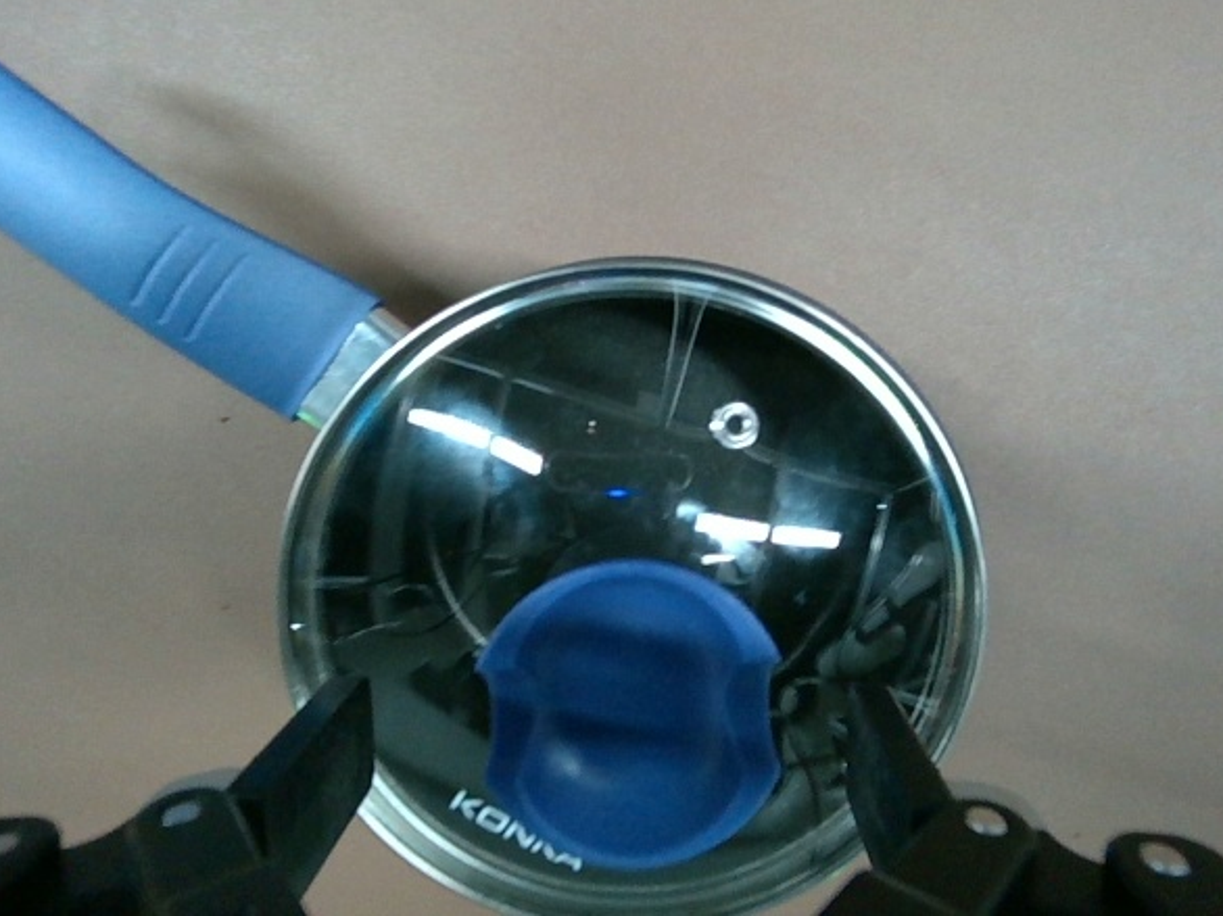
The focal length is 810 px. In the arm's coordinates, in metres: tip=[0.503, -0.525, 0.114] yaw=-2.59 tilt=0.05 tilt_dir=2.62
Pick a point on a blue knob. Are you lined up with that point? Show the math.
Blue knob: at (627, 706)
Spot straight below the gripper: (611, 729)
Error right in the picture: about 0.003 m
Error up in the picture: about 0.011 m
Picture right, in the arm's axes = (cos(yaw), sin(yaw)) = (cos(-2.59), sin(-2.59)) = (-0.852, -0.524)
Picture up, in the arm's axes = (-sin(yaw), cos(yaw)) = (0.524, -0.852)
Move = error right * picture right + error up * picture up = 0.003 * (-0.852, -0.524) + 0.011 * (0.524, -0.852) = (0.003, -0.011) m
Target = tip + move = (0.503, -0.525) + (0.003, -0.011) = (0.506, -0.536) m
Distance to move = sqrt(0.003^2 + (-0.011)^2) = 0.011 m
Lined up (within 0.02 m)? 0.011 < 0.02, so yes
